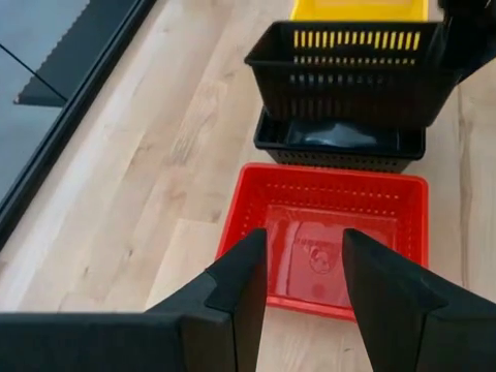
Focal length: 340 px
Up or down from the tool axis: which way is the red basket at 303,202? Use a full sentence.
In the gripper's frame, the vertical direction toward the red basket at 303,202 is down.
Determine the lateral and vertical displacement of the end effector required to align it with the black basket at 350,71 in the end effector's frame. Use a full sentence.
To center the black basket at 350,71 on the tool axis, the gripper moves 48 mm right and 53 mm up.
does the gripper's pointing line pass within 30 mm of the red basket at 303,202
No
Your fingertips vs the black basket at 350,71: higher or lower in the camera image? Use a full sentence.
In the camera image, the fingertips appear lower than the black basket at 350,71.
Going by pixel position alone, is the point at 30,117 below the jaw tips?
No.
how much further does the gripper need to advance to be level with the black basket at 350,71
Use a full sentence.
The remaining forward travel before the fingers are even with the black basket at 350,71 is 176 mm.
